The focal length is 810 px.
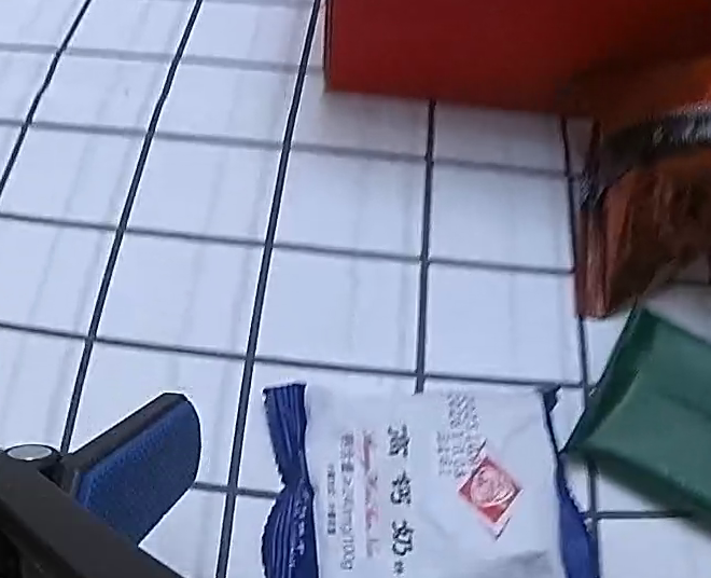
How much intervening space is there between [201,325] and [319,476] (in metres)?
0.061

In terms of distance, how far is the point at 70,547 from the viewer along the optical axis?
8.0 centimetres

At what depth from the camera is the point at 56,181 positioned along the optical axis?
0.249 metres

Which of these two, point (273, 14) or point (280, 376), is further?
point (273, 14)

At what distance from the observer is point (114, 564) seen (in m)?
0.078

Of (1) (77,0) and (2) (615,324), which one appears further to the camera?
(1) (77,0)

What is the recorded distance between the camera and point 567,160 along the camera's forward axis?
0.862ft

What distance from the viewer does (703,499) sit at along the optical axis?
0.192 meters

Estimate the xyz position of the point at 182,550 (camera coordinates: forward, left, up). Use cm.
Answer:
(19.1, 4.4, -6.5)

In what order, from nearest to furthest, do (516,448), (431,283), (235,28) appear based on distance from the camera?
(516,448), (431,283), (235,28)

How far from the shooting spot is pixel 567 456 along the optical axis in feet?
0.682

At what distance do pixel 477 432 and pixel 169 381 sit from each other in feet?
0.275

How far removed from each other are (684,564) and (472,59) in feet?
0.550

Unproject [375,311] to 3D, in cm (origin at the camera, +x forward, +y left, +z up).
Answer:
(23.0, -0.6, -0.6)

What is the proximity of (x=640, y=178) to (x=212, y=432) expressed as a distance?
0.442ft

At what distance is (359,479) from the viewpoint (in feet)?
0.619

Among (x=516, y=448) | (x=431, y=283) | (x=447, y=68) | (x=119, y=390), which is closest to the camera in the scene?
(x=516, y=448)

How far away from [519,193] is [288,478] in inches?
4.67

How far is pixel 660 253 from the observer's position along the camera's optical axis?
21.9 centimetres

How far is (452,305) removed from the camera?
23.2cm

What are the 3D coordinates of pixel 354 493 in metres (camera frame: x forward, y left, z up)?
(0.187, 0.001, -0.048)

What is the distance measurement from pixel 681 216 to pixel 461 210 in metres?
0.069

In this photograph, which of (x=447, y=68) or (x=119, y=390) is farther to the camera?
(x=447, y=68)
